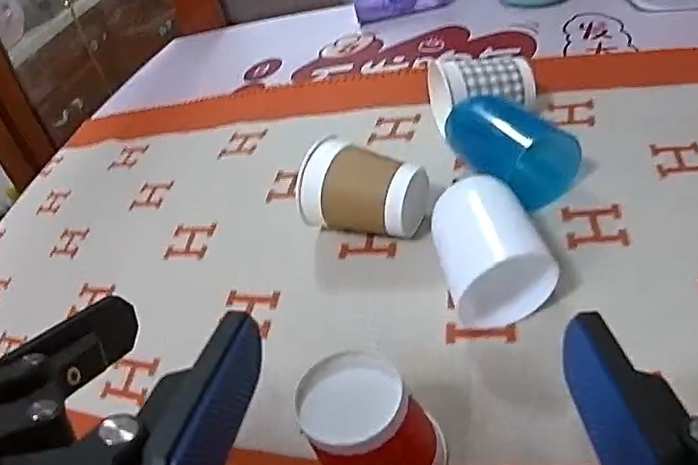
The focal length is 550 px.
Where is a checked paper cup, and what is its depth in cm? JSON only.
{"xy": [481, 87], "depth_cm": 47.1}
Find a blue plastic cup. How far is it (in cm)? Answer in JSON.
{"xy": [512, 146], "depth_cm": 38.9}
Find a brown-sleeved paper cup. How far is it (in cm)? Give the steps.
Location: (366, 186)
Opposite edges: (360, 234), (370, 149)
Apparent size = sqrt((370 - 360)**2 + (234 - 149)**2) = 86 px
Physical size ~ 6.4 cm
Depth = focal length * physical size / apparent size = 550 * 6.4 / 86 = 40.9 cm
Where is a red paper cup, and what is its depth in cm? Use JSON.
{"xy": [374, 437], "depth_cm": 21.9}
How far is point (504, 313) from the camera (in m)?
0.336
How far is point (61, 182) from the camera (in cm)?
61.2
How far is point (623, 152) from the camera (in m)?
0.445
